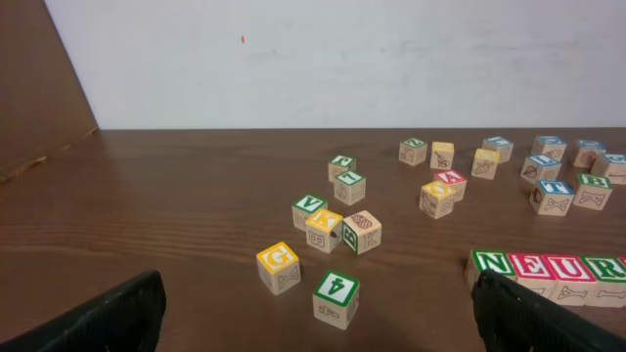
In terms of distance from the camera, by what margin does the surface at 94,170 exceed the surface at 218,320?
A) 13.1 cm
B) 24.8 cm
B) 24.8 cm
camera to the surface at 296,100 distance pls
A) 18.7 cm
B) 33.6 cm
C) 60.3 cm
D) 10.4 cm
C) 60.3 cm
Does the camera see the surface at 129,81 at a greater distance than the surface at 413,264?
A) No
B) Yes
B) Yes
The surface at 370,137: less than 27 cm from camera?
A) Yes
B) No
B) No
What's the as-the-crow-flies distance from the surface at 370,137 to the surface at 94,170?
A) 20.0 cm
B) 30.8 cm
C) 13.0 cm
D) 47.2 cm
D) 47.2 cm
Does the surface at 131,153 lie beyond 94 cm of the camera?
A) No
B) Yes
A) No
Distance between the surface at 218,320 and the surface at 413,264 please
A) 19.0 cm
B) 4.3 cm
C) 9.0 cm
A) 19.0 cm
how far is it the surface at 129,81 to the surface at 296,100
A) 16.6 cm
B) 33.3 cm
C) 4.1 cm
D) 8.2 cm
B) 33.3 cm
